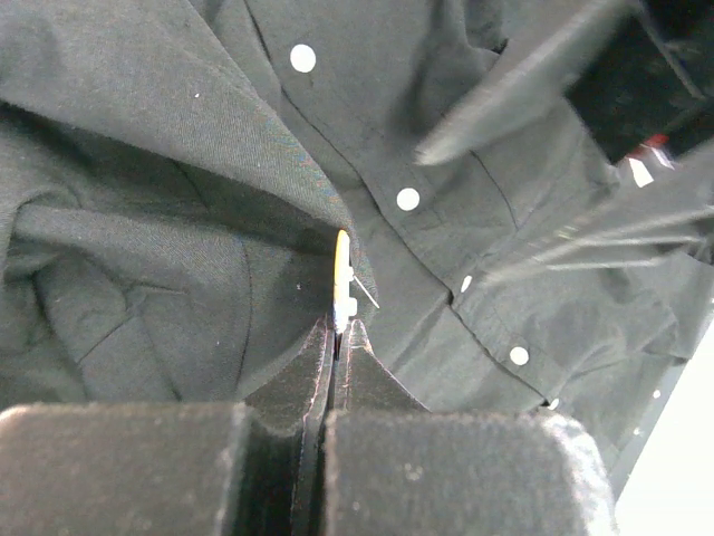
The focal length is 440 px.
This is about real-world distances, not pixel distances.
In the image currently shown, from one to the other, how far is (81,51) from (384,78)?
5.69 inches

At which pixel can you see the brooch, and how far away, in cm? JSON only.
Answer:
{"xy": [340, 268], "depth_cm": 13.3}

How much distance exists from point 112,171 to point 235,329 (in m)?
0.074

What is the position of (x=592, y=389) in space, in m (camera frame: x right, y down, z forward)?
(0.207, 0.103, 0.385)

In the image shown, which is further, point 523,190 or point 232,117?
point 523,190

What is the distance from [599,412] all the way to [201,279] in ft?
1.223

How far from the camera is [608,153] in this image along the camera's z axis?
0.619 feet

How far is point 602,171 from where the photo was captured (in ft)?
1.031

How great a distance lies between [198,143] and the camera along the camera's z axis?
0.427 ft

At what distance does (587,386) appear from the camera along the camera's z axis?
381 mm

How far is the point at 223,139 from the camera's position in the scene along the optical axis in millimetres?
132

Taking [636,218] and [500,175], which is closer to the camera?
[636,218]

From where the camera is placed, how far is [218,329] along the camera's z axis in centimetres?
17.4

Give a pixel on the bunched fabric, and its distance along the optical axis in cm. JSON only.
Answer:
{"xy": [167, 134], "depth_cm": 12.8}

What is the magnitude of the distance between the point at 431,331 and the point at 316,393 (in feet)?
0.659

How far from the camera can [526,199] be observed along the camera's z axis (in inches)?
10.85

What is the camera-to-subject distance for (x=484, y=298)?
0.299 metres

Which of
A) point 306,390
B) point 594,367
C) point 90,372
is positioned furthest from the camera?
point 594,367

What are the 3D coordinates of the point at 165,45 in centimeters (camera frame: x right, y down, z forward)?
(-6.0, -7.1, 13.4)
